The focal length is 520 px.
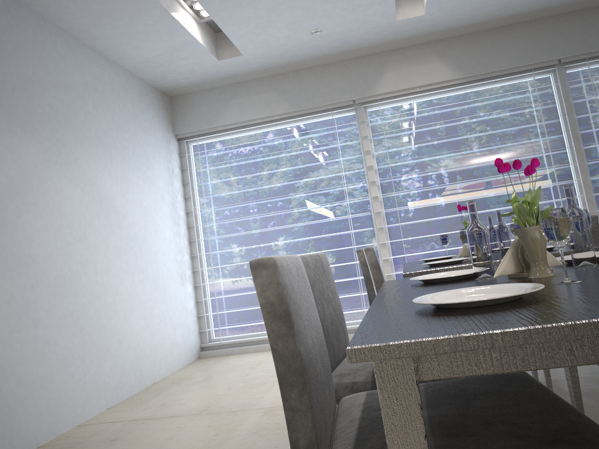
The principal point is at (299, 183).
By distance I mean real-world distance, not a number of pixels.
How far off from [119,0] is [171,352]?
107 inches

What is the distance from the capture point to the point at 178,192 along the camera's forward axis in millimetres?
4891

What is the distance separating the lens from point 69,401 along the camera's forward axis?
2929mm

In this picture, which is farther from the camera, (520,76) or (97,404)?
(520,76)

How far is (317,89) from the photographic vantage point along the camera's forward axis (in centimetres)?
479

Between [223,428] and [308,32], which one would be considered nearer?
[223,428]

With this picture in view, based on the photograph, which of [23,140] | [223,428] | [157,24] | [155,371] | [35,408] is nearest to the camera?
[223,428]

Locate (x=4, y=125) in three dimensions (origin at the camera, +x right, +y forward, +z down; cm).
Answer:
(-160, 280, -32)

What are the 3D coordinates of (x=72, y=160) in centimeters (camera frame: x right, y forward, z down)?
(-147, 335, -15)

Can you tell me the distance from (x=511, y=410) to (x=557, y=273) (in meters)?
0.43

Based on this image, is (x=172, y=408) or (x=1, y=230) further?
(x=172, y=408)

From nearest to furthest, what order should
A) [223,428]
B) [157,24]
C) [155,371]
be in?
[223,428] < [157,24] < [155,371]

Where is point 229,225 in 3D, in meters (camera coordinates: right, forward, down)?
(-0.68, 4.98, 0.41)

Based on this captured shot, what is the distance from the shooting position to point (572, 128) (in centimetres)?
439

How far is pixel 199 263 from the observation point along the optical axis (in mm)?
4924

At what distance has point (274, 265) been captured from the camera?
0.79 m

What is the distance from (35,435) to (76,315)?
688 mm

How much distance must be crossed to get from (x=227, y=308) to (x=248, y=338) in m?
0.35

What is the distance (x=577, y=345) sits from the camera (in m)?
0.62

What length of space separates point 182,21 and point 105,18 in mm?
520

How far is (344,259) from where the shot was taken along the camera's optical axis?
4729 millimetres

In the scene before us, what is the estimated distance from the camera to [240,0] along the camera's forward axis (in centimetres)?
345

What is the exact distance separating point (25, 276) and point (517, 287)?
2.64 m
